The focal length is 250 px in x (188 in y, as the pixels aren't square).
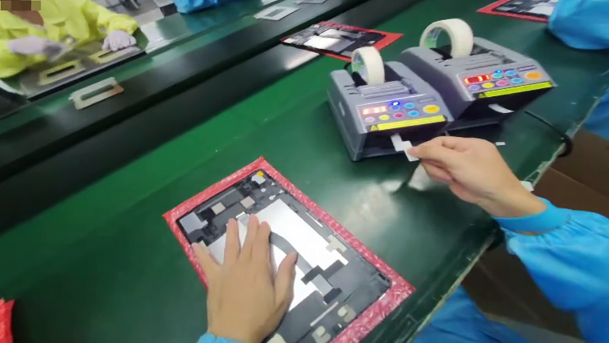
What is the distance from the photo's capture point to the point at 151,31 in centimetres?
355.0

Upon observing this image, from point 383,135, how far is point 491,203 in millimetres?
134

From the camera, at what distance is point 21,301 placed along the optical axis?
359 mm

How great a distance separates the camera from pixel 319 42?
625mm

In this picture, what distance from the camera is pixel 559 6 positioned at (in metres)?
0.503

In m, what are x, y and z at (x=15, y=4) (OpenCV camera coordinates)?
(-0.890, -0.665, 0.543)

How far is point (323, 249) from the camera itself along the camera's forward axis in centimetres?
35.4

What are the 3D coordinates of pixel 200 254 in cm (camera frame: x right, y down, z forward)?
(-13.6, 13.6, 34.7)

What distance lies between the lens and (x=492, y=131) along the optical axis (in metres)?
0.420

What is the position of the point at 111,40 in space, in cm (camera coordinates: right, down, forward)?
(-68.2, -60.2, 70.4)

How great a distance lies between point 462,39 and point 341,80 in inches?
7.21

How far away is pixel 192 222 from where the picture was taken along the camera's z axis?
0.383 meters

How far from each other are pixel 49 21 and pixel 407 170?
4.635ft

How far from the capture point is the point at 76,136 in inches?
20.31

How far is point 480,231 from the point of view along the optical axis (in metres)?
0.356

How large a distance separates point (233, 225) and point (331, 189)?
0.514 feet

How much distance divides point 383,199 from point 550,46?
57.5 cm
